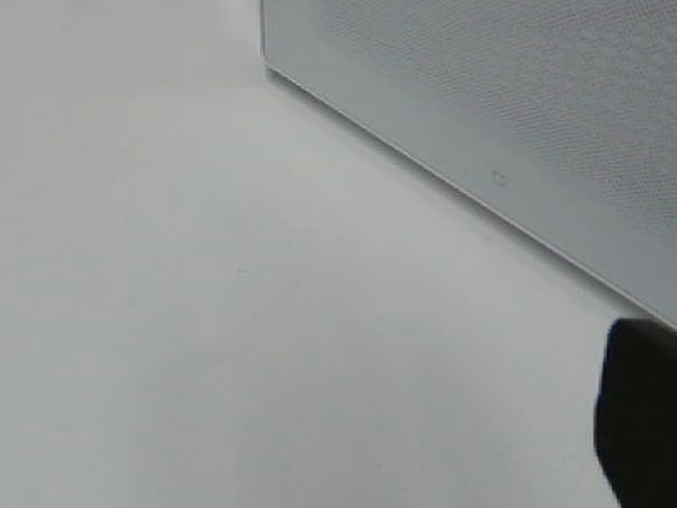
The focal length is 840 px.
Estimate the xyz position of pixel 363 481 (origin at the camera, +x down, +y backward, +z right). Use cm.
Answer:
(9.7, -38.1, 1.0)

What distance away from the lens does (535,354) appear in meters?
0.421

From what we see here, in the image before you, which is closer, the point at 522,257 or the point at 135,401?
the point at 135,401

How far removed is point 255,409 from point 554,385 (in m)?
0.139

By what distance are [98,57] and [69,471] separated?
0.285 m

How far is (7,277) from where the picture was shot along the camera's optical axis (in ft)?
1.435

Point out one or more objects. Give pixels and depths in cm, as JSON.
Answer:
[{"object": "microwave door", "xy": [539, 12], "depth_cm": 36.1}]

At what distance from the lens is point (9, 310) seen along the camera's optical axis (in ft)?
1.395

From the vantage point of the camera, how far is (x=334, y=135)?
0.506 meters

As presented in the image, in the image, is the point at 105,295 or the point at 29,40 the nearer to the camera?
the point at 105,295

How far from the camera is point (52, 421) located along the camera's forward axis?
0.391 meters

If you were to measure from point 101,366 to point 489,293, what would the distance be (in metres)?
0.196

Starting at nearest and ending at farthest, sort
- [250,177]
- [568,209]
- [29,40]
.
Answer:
[568,209] < [250,177] < [29,40]

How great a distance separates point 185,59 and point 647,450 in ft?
1.562

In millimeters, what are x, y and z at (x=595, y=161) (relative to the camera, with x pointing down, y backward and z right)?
(-42, -392, 115)

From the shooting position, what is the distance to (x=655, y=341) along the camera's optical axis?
4.53 inches

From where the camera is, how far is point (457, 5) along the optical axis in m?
0.391

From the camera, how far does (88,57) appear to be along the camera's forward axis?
1.786 ft
